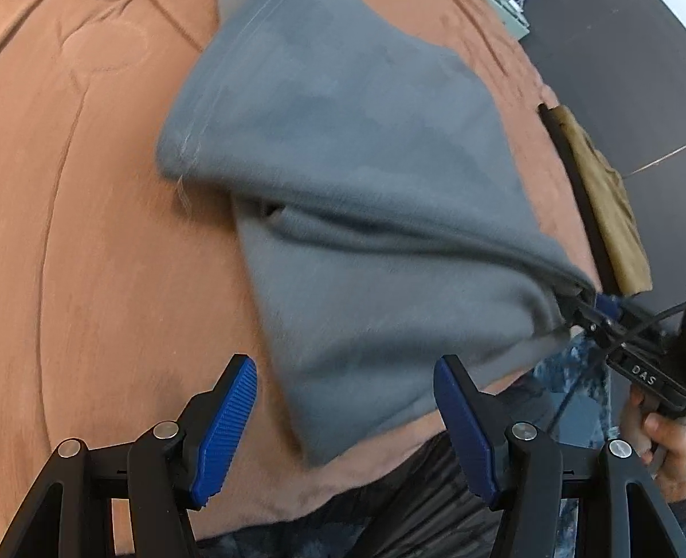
- The small cabinet at (505, 2): less than 800 mm from camera? True or false?
= False.
- What is the depth value of the point at (576, 457)? Use millimeters.
= 63
- Say which is nearer to the lens: the point at (333, 302) or the point at (573, 44).
= point at (333, 302)
- whether the point at (519, 330) is farther from the viewer than the orange bedspread at (52, 156)
True or false?
= True.
- How far away does the grey fleece garment at (362, 190) sit from the point where this was shot? Use millimeters.
= 151
- Compute the depth of the point at (210, 349) in camera coordinates. Use millimeters.
= 127
